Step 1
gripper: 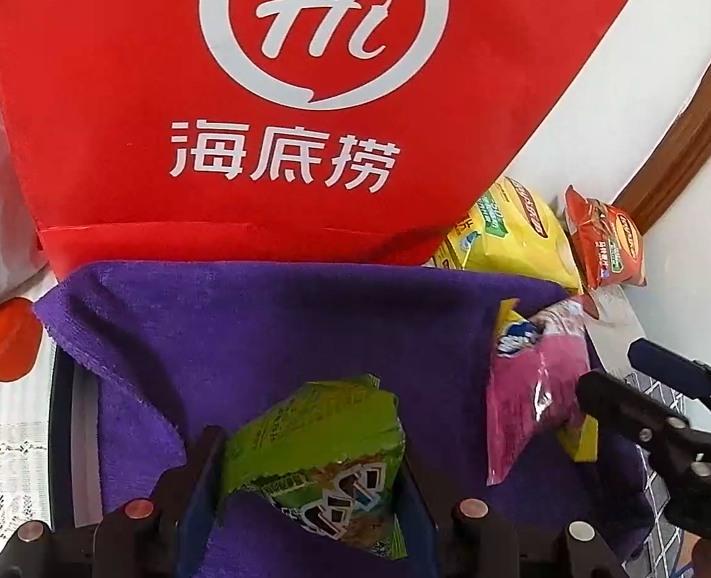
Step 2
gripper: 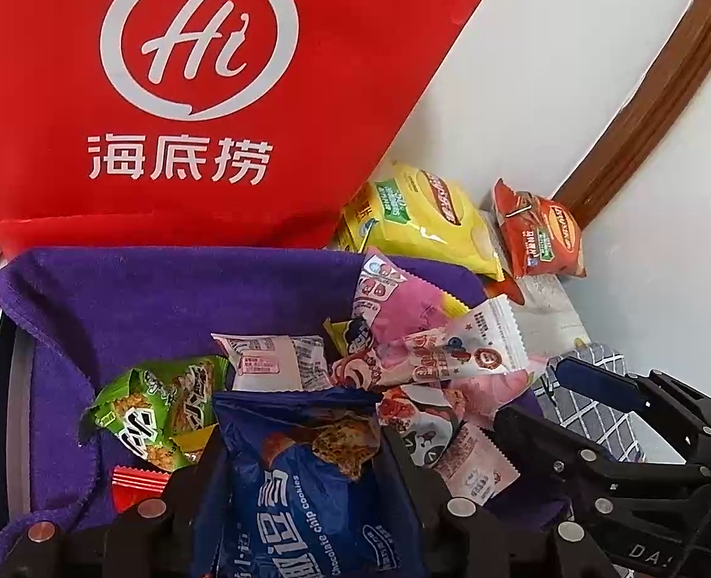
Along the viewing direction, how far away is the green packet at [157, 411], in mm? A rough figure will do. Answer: around 125 mm
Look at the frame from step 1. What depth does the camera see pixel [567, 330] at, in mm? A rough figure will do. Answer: around 188 mm
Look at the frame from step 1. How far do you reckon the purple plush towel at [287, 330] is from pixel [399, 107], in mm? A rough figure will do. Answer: around 119 mm
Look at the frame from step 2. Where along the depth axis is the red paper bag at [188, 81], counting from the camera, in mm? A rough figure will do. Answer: around 140 mm
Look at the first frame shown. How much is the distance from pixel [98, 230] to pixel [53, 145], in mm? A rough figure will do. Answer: around 49 mm
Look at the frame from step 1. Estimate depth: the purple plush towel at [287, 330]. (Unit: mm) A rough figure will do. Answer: around 192 mm
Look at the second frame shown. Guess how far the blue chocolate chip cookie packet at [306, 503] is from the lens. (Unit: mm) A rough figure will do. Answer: around 86 mm
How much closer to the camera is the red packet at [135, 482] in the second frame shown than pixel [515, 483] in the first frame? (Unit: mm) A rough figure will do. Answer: 59 mm
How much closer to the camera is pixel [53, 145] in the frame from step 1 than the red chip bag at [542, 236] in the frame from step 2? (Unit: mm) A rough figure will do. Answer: 335 mm
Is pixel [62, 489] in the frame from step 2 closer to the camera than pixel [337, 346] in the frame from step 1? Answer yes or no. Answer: yes
